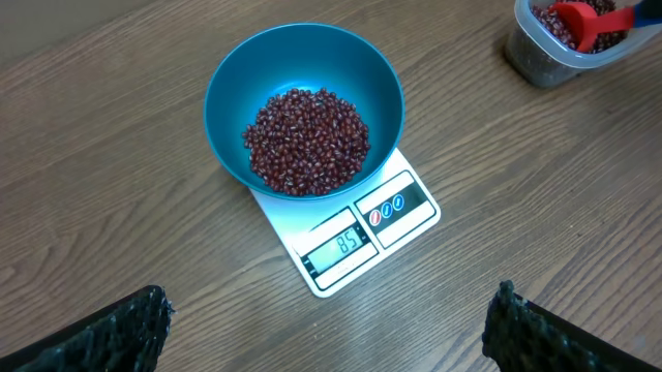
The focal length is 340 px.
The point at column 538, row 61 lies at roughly 37.0cm from the camera.
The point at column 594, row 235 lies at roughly 35.2cm from the camera.
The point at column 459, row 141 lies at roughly 38.5cm from the camera.
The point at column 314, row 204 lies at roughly 33.5cm from the camera.
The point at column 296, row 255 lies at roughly 32.4cm from the camera.
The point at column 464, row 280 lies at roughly 33.6cm from the camera.
